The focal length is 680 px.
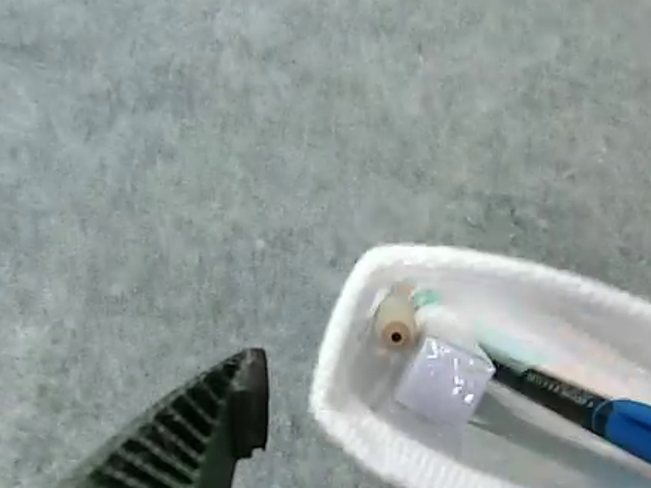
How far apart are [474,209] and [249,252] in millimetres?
111

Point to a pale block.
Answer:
(444, 377)

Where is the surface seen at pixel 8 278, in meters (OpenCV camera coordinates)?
(-0.131, 0.014, 0.274)

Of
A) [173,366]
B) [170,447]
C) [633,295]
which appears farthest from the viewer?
[633,295]

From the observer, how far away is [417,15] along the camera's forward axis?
1.119 ft

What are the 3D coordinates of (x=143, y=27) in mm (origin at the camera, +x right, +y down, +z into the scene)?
(-83, -98, 308)

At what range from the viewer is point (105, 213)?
0.288 metres

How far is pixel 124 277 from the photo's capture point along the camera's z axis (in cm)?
28.5

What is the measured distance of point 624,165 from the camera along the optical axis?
1.154ft

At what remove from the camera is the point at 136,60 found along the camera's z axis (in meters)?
0.304

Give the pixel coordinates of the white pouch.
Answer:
[438, 464]

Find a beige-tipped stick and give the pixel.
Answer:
(395, 317)

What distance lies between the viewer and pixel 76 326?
27.6 centimetres

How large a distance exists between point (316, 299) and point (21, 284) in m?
0.125

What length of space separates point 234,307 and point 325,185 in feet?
0.233

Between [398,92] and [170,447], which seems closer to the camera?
[170,447]

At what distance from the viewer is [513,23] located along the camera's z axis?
1.156 ft

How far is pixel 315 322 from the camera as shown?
0.981 ft

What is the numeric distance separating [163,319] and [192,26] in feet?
0.447

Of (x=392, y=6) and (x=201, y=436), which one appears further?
(x=392, y=6)
